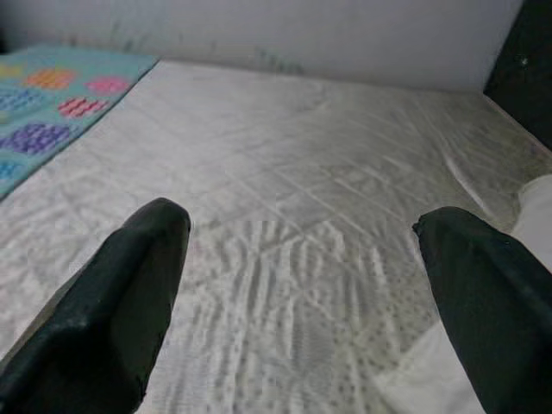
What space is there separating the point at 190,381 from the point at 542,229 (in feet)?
1.77

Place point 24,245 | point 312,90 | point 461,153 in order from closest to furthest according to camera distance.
point 24,245
point 461,153
point 312,90

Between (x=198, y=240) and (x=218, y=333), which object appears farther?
(x=198, y=240)

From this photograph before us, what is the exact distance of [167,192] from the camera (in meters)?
0.70

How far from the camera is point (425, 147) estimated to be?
951 mm

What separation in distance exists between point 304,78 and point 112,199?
864 millimetres

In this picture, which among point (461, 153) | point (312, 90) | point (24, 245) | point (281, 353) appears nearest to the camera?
point (281, 353)

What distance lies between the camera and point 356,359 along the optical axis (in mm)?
463

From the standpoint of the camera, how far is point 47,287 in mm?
514

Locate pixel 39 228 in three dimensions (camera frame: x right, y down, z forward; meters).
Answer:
(-0.406, 0.040, 0.604)

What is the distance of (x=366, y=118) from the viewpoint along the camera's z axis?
3.471 ft

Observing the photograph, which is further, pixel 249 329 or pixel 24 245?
pixel 24 245

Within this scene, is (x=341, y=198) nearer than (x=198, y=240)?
No

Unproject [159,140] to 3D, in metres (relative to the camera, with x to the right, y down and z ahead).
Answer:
(-0.283, -0.159, 0.858)

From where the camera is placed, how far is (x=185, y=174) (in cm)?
75.4

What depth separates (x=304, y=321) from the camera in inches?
19.72

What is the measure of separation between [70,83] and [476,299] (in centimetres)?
124.4

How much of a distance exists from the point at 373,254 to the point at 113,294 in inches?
23.56

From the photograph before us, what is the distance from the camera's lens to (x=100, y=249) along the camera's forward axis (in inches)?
2.76

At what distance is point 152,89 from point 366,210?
77.7 cm

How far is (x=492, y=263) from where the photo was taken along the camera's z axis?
7.1 centimetres

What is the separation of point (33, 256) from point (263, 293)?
0.37 meters

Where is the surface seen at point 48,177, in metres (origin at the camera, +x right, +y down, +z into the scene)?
(-0.461, -0.057, 0.714)
